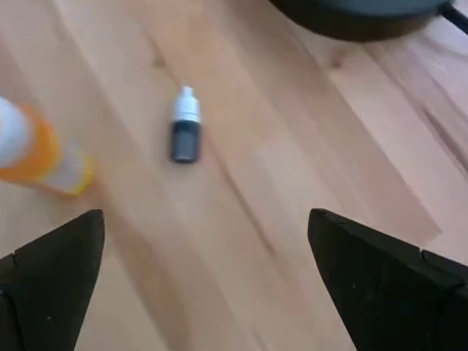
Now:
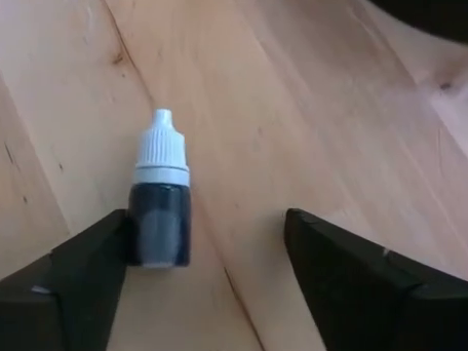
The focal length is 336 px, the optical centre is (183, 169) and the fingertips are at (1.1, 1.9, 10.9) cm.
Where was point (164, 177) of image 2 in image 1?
[187, 117]
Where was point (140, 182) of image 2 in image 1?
[174, 120]
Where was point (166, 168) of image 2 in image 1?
[188, 114]
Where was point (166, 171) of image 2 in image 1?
[188, 115]
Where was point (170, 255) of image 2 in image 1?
[189, 153]
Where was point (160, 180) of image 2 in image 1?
[185, 119]
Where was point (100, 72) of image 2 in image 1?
[149, 71]
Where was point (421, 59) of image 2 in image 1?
[321, 51]
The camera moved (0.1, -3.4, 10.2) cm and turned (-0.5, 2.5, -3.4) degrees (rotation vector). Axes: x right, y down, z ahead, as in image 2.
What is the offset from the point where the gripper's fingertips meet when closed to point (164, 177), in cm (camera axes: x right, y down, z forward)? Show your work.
Match in image 1: (187, 117)
Lens distortion: small
Without the rotation = (187, 117) rotated by (0.5, -2.5, 3.4) degrees = (176, 114)
Shift in y = 114 - 177 = -63 px
Pixels from centre = 114 - 169 = -55 px
Depth = (focal length * move down - pixels from centre * move ahead) / shift = (336 * (-3.4) - (-55) * 10.2) / (-63) = (-1142.4 - (-561)) / (-63) = -581.4 / (-63) = 9.2 cm
Right of the camera = (x - centre x) * depth / focal length = (164 - 183) * 9.2 / 336 = -0.5 cm
Down from the camera = (y - centre y) * depth / focal length = (177 - 169) * 9.2 / 336 = 0.2 cm
Offset = (right, down, depth) - fingertips = (-0.5, 0.2, 9.2) - (1.1, 1.9, 10.9) = (-1.6, -1.7, -1.7) cm
Between the fingers? no
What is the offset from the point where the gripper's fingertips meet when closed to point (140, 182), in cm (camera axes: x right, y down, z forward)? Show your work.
Match in image 1: (174, 120)
Lens distortion: small
Without the rotation = (174, 120) rotated by (0.5, -2.5, 3.4) degrees = (162, 116)
Shift in y = 116 - 182 = -66 px
Pixels from centre = 116 - 169 = -53 px
Depth = (focal length * move down - pixels from centre * move ahead) / shift = (336 * (-3.4) - (-53) * 10.2) / (-66) = (-1142.4 - (-540.6)) / (-66) = -601.8 / (-66) = 9.1 cm
Right of the camera = (x - centre x) * depth / focal length = (140 - 183) * 9.1 / 336 = -1.2 cm
Down from the camera = (y - centre y) * depth / focal length = (182 - 169) * 9.1 / 336 = 0.4 cm
Offset = (right, down, depth) - fingertips = (-1.2, 0.4, 9.1) - (1.1, 1.9, 10.9) = (-2.3, -1.5, -1.8) cm
Between the fingers? no
